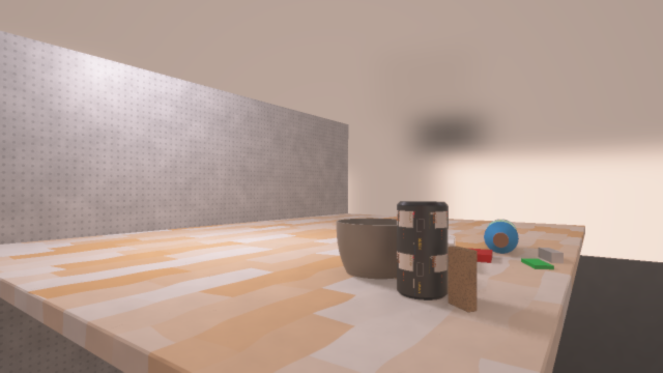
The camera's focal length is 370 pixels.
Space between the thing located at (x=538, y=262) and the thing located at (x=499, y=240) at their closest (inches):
2.0 inches
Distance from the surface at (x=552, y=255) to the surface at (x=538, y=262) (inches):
2.2 inches
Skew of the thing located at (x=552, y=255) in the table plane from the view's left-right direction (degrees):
81°
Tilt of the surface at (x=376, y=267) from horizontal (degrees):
70°
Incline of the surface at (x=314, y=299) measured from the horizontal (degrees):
0°
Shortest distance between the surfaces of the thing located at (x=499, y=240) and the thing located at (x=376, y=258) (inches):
9.3 inches
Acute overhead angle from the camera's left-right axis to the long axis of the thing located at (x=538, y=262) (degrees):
82°
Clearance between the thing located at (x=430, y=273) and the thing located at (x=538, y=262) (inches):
9.9 inches
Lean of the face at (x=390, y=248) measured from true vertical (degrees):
8°
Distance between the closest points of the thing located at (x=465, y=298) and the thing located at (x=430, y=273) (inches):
0.5 inches
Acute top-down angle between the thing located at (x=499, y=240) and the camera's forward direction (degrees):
25°
